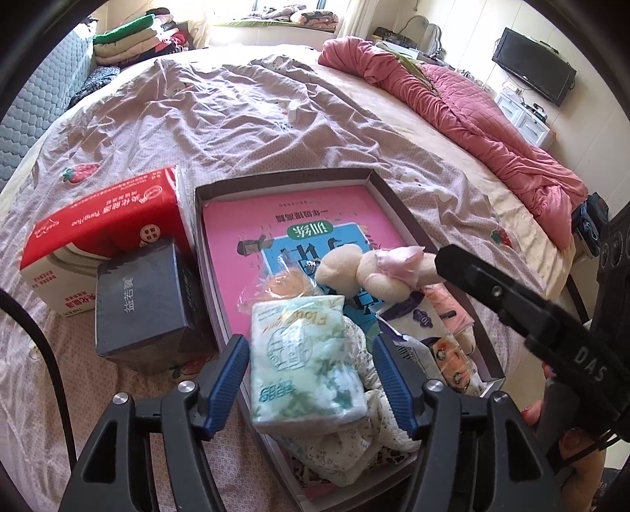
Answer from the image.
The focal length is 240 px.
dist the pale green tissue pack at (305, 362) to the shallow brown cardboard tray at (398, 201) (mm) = 239
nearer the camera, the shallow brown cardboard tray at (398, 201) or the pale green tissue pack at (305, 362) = pale green tissue pack
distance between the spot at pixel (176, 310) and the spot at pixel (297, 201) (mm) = 186
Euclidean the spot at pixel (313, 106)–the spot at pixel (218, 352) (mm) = 515
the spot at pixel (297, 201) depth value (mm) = 267
